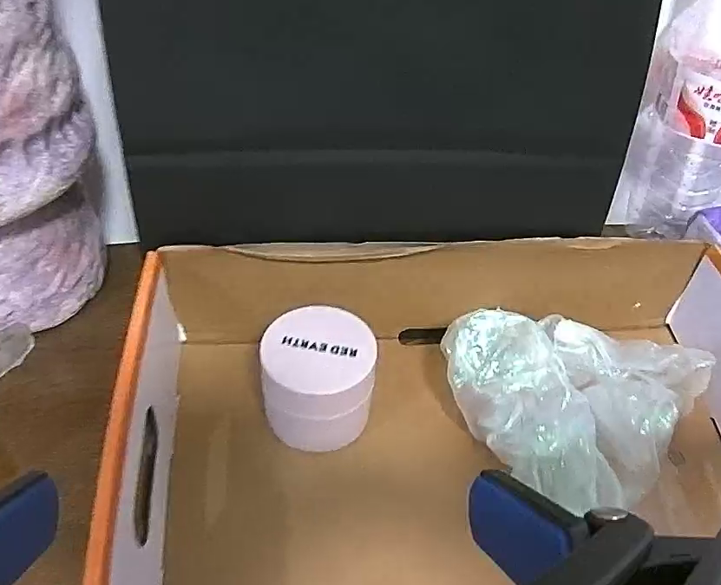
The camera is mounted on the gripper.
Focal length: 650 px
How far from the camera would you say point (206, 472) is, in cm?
30.3 centimeters.
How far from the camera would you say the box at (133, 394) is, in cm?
25.5 centimeters.
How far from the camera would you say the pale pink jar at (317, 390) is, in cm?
28.3 centimeters.
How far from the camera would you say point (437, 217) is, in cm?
32.6 centimeters.
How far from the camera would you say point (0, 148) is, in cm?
27.7 centimeters.
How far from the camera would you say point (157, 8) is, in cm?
24.1 centimeters.
